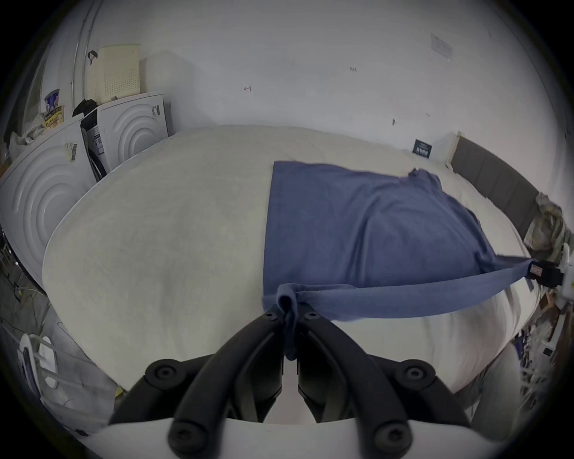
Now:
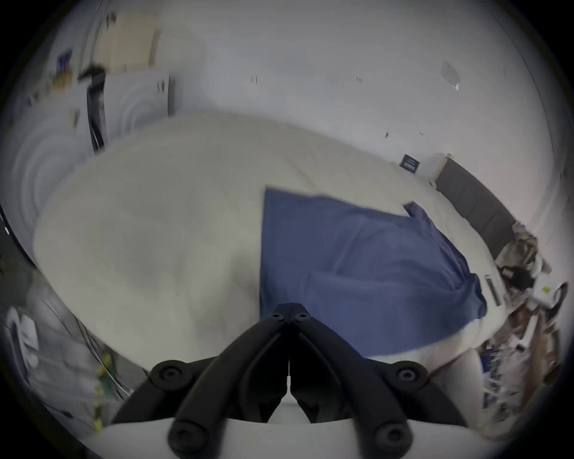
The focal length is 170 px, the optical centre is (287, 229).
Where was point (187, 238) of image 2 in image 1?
[183, 261]
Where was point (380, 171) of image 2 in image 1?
[395, 159]
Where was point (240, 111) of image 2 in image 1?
[239, 122]
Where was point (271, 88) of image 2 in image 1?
[267, 93]
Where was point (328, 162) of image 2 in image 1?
[339, 156]
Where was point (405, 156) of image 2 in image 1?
[416, 141]
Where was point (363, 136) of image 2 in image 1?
[370, 127]
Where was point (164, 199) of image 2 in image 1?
[159, 219]
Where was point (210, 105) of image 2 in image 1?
[208, 121]
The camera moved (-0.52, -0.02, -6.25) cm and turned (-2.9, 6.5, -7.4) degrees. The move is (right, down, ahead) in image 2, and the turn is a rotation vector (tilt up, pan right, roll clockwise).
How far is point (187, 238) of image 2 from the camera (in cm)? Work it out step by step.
In image 1: (183, 261)
Lens distortion: too large to triangulate
Depth by eye ≈ 24.9 cm
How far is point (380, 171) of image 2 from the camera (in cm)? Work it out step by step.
In image 1: (395, 159)
Lens distortion: too large to triangulate
Depth by eye ≈ 75.2 cm
